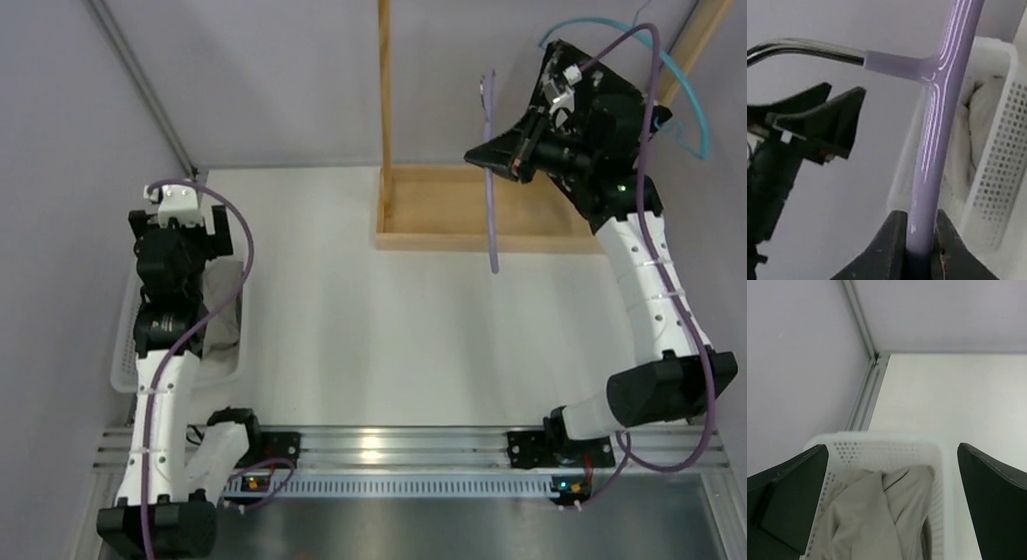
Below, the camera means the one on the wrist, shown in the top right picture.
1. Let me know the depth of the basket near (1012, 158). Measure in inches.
27.7 inches
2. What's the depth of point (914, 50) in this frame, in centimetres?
89.5 centimetres
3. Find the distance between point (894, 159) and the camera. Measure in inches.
37.7 inches
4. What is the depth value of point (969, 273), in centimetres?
9.5 centimetres
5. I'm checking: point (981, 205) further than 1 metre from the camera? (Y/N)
N
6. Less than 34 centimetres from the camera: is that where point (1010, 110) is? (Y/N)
N
